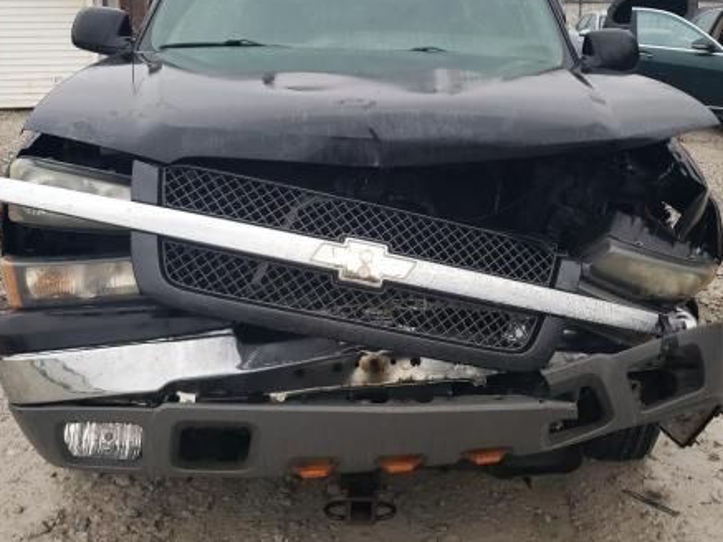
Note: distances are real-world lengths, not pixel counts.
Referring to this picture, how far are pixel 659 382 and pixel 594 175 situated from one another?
1.90ft

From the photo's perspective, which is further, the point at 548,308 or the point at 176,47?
the point at 176,47

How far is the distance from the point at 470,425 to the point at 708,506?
1305 millimetres

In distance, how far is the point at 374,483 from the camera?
2.42 m

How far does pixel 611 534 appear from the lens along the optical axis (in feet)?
8.79

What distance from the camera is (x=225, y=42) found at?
3.10m

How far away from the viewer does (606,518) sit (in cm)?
277

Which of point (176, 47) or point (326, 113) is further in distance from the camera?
point (176, 47)

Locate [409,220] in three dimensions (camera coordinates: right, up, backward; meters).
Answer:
(0.12, 0.12, -2.06)

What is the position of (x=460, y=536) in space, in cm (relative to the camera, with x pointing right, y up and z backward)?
(31, -83, -268)

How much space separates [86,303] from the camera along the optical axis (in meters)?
2.05

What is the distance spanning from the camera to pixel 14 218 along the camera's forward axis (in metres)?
2.08

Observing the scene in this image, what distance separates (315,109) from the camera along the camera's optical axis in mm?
2017

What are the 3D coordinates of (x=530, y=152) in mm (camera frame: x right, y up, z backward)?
(407, 285, -2018)

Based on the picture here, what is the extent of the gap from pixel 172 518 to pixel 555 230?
1.52 meters

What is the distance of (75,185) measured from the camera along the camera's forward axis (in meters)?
2.07

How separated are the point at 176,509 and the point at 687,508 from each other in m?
1.68

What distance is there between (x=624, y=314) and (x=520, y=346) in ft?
0.95

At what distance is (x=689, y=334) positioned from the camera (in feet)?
6.97

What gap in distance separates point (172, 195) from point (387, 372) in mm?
659

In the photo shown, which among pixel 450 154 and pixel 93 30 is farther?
pixel 93 30
